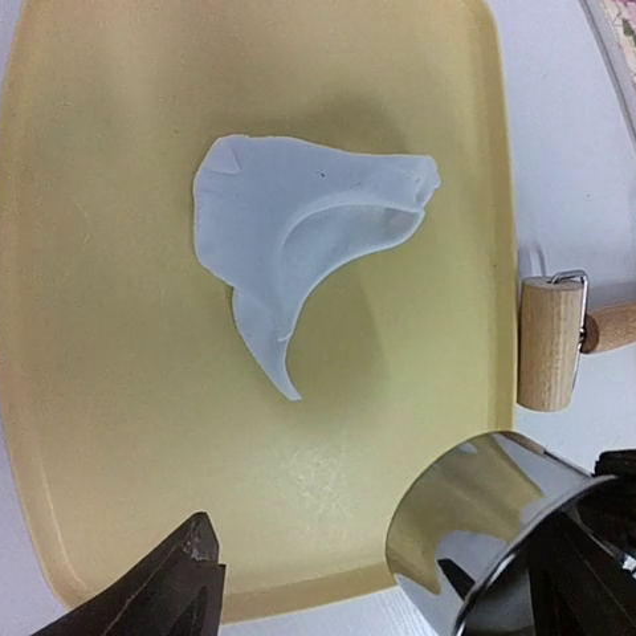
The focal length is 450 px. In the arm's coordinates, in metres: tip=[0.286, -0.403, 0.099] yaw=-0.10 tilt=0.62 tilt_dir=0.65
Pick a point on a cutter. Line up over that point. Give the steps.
Cutter: pixel (485, 524)
Spot straight below the gripper: (278, 432)
Error right in the picture ≈ 0.013 m
Error up in the picture ≈ 0.009 m (measured parallel to the ground, though from here the point appears below the landing spot)
Picture right, in the arm's axes = (cos(yaw), sin(yaw)) = (cos(-0.10), sin(-0.10)) = (0.995, -0.100)
Picture up, in the arm's axes = (-sin(yaw), cos(yaw)) = (0.100, 0.995)
Move = error right × picture right + error up × picture up = 0.013 × (0.995, -0.100) + 0.009 × (0.100, 0.995) = (0.014, 0.008) m
Target = tip + move = (0.286, -0.403) + (0.014, 0.008) = (0.300, -0.395) m
Length of the move = √(0.014² + 0.008²) = 0.016 m
Already lined up (within 0.02 m)? 0.016 < 0.02, so yes
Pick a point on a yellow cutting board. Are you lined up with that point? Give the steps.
Yellow cutting board: pixel (101, 398)
Spot straight below the gripper: (278, 432)
Error right in the picture ≈ -0.070 m
Error up in the picture ≈ 0.018 m
Picture right, in the arm's axes = (cos(yaw), sin(yaw)) = (cos(-0.10), sin(-0.10)) = (0.995, -0.100)
Picture up, in the arm's axes = (-sin(yaw), cos(yaw)) = (0.100, 0.995)
Move = error right × picture right + error up × picture up = -0.070 × (0.995, -0.100) + 0.018 × (0.100, 0.995) = (-0.068, 0.025) m
Target = tip + move = (0.286, -0.403) + (-0.068, 0.025) = (0.218, -0.378) m
Length of the move = √((-0.068)² + 0.025²) = 0.072 m
Lined up (within 0.02 m)? 0.072 ≥ 0.02, so no
